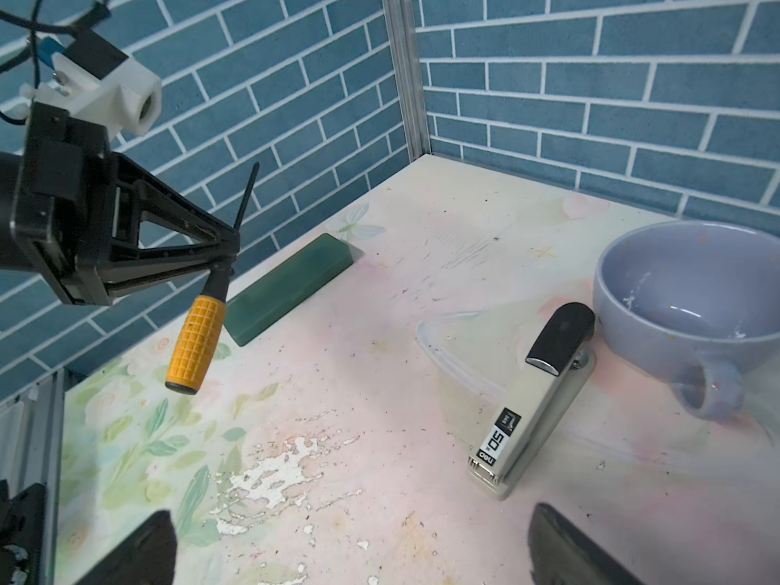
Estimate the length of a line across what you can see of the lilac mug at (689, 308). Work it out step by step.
True size ≈ 12.3 cm
Endpoints: (638, 368), (757, 231)
Apparent size = √((757 - 638)² + (368 - 231)²) = 181 px
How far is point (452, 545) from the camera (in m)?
0.255
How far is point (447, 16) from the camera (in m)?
0.534
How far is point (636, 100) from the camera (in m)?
0.401
